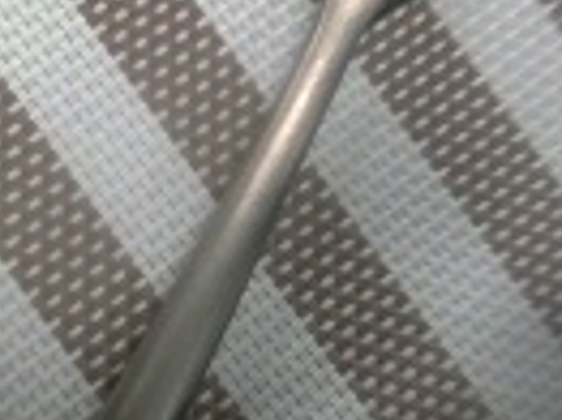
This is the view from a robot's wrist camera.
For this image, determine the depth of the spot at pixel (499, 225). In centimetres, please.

The z-distance from the camera to the spot at pixel (499, 225) is 10.8 centimetres.

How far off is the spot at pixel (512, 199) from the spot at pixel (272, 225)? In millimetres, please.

The distance from the spot at pixel (272, 225) to the spot at pixel (512, 199) is 28 millimetres.

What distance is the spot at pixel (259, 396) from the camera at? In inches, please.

The spot at pixel (259, 396) is at a depth of 3.9 inches.

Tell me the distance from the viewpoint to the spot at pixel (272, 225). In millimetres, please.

Measured from the camera, the spot at pixel (272, 225) is 101 millimetres away.

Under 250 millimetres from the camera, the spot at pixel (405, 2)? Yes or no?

yes

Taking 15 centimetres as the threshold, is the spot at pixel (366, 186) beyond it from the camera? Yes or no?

no

